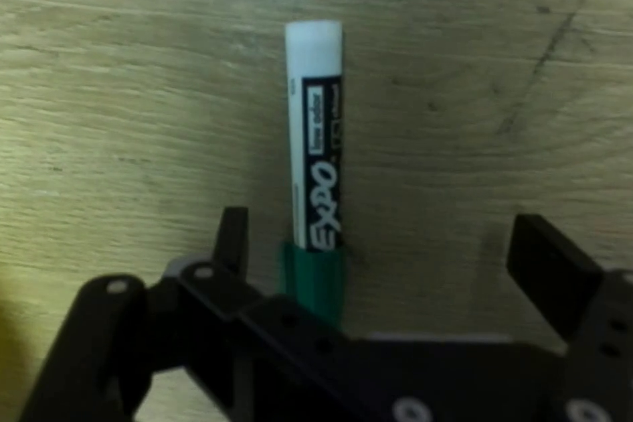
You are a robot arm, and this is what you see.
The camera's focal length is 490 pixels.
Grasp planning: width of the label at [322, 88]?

1.2 centimeters

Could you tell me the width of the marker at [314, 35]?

1.8 centimeters

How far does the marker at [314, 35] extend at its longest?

8.0 centimeters

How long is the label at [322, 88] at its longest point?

6.1 centimeters

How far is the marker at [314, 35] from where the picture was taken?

15.8 centimeters

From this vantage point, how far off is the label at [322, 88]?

16.0 centimeters

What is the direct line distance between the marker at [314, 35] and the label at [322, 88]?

1.7 centimeters

